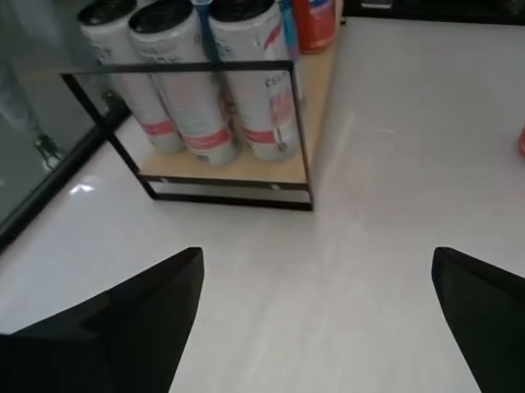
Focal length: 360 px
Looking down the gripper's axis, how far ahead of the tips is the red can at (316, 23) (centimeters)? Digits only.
40.1

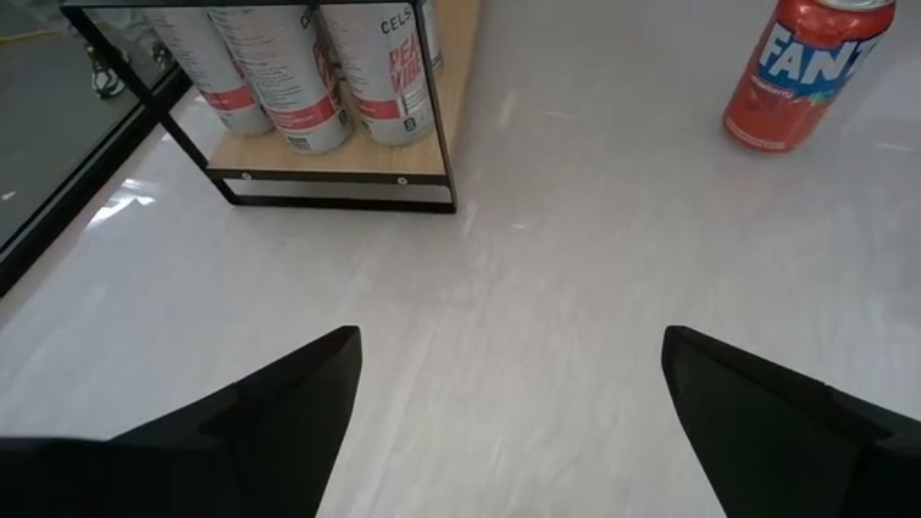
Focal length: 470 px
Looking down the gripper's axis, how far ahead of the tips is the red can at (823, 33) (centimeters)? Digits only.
22.1

